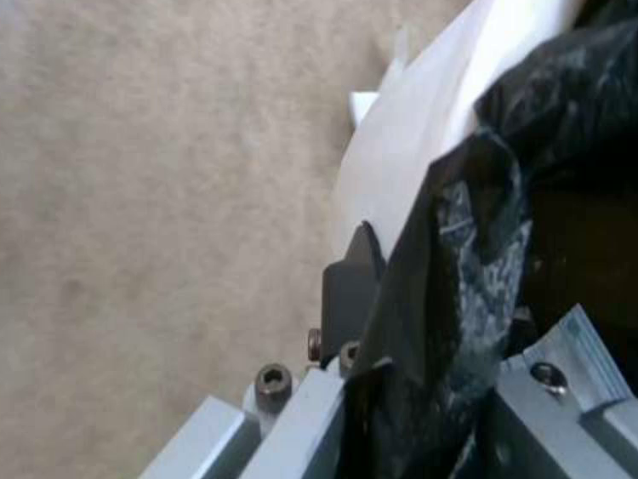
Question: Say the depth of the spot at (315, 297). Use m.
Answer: 0.524

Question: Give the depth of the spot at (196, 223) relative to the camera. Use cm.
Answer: 44.8

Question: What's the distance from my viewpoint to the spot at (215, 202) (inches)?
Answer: 18.5

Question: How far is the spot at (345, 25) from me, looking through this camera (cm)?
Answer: 73.2

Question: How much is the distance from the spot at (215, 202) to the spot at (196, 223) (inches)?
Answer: 1.3

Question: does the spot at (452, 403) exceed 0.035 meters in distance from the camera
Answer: yep

